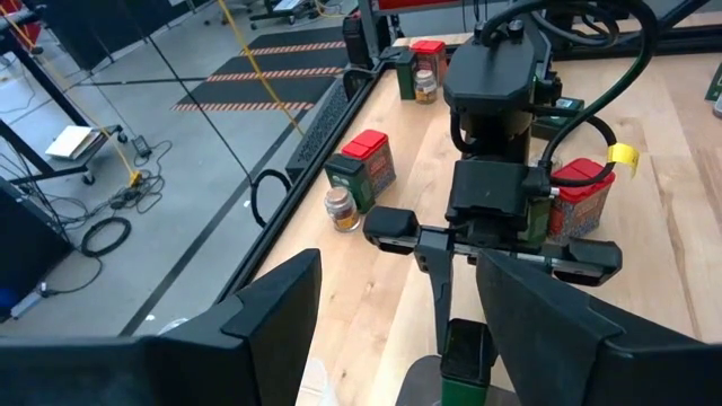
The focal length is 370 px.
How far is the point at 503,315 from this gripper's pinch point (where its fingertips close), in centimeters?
3.2

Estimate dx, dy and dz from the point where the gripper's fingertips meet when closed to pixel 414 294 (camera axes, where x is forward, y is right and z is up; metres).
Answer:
(0.321, 0.049, -0.085)

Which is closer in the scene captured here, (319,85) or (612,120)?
(612,120)

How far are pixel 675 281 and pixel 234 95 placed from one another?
328.1 centimetres

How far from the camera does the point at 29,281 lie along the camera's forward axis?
186.0cm

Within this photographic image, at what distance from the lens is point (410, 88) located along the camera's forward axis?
0.73m

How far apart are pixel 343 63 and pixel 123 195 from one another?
194.2 centimetres

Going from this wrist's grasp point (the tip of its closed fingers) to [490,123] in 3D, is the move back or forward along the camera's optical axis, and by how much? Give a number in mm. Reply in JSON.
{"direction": "forward", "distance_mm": 157}

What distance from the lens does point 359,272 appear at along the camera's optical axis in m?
0.47

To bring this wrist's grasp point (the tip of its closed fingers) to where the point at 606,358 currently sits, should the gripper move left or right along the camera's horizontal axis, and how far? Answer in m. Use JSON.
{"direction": "right", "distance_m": 0.028}

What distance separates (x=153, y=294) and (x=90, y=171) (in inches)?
62.69

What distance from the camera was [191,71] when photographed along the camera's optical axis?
3776 millimetres

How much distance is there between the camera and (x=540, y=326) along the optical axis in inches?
2.92

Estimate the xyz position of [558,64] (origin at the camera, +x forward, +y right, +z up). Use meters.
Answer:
(0.729, 0.392, 0.285)

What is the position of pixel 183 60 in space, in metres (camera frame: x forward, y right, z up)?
(4.078, -2.031, 1.646)

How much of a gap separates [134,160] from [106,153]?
36.4 cm

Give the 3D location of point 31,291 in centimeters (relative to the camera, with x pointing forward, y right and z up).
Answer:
(186.4, -171.5, -43.7)

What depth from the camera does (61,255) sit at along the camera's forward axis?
2.00m

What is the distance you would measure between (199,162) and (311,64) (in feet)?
4.55

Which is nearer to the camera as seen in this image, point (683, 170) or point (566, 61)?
point (683, 170)

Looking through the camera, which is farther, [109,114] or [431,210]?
[109,114]

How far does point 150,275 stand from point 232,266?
444 mm

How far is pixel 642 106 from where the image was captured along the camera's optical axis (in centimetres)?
58.2

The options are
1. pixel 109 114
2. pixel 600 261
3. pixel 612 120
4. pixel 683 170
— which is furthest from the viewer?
pixel 109 114

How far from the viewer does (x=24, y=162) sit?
8.300 ft

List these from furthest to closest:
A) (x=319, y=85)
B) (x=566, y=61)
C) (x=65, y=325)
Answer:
(x=319, y=85), (x=65, y=325), (x=566, y=61)

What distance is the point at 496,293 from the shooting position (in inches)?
3.65
